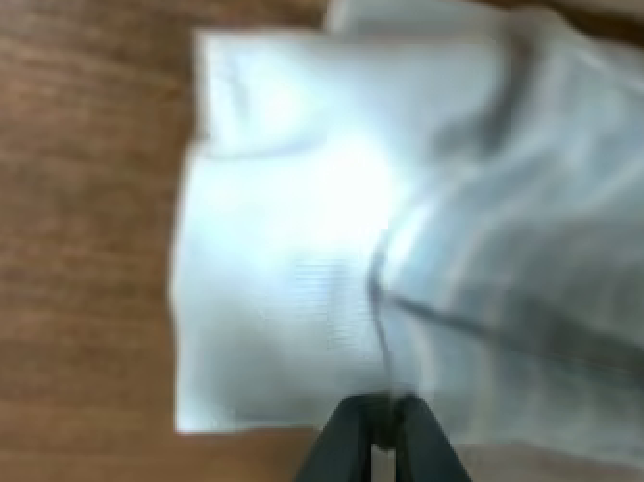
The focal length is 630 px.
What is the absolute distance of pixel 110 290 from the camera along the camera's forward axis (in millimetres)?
107

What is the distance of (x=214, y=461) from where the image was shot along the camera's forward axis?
0.131 m

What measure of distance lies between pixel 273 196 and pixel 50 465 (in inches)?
2.81

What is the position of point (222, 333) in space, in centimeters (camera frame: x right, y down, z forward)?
(-1.7, 1.6, 11.3)

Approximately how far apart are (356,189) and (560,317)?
0.052 metres

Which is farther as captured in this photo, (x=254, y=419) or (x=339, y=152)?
(x=254, y=419)

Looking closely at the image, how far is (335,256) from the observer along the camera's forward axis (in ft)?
0.347

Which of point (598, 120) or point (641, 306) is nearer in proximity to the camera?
point (598, 120)

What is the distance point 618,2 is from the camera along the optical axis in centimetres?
8.9

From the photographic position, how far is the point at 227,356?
115 millimetres

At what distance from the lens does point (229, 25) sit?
0.086 m

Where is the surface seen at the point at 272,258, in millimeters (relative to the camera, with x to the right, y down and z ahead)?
(-8, 3, 105)

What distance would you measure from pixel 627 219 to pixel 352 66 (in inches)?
2.30

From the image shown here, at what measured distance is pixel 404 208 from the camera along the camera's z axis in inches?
4.01

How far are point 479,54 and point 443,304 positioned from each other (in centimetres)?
4.7

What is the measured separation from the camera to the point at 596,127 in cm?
9.5

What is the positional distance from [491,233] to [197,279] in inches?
1.99

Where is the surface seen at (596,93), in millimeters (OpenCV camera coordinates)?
(43, -23, 93)

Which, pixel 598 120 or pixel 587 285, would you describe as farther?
pixel 587 285

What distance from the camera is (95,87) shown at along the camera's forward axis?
0.293 ft

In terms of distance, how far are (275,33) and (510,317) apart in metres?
0.068
